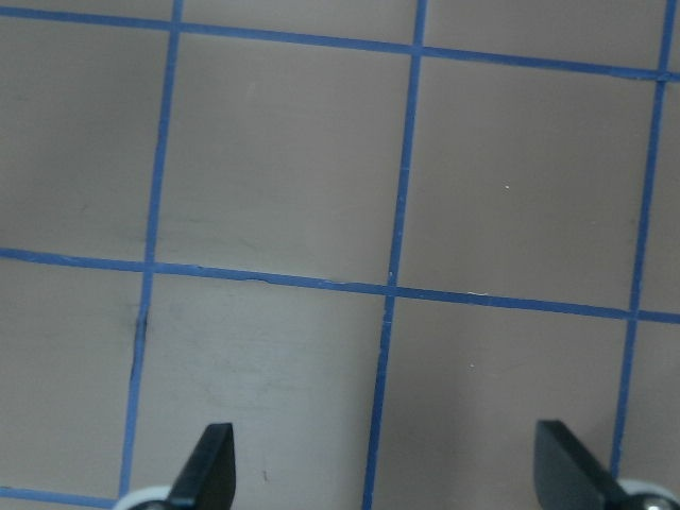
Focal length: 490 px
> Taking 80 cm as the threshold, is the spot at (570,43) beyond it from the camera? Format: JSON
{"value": false}
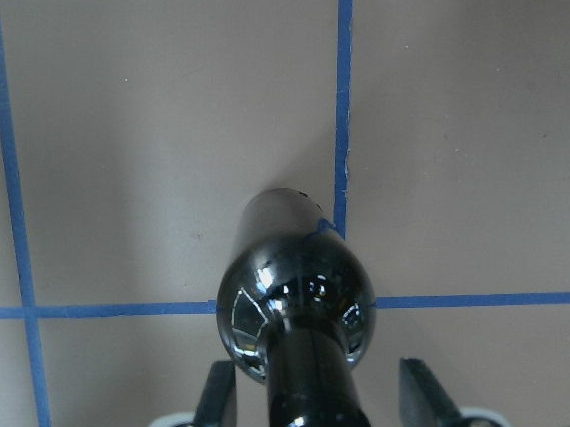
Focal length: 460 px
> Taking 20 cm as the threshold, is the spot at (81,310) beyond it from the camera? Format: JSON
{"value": true}
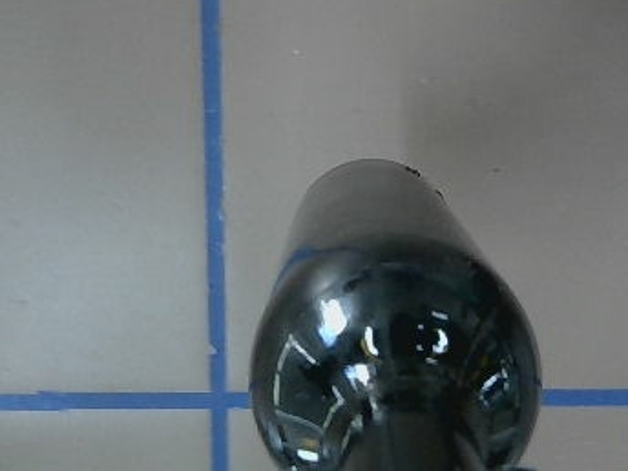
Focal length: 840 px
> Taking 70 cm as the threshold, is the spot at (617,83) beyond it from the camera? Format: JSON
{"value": false}
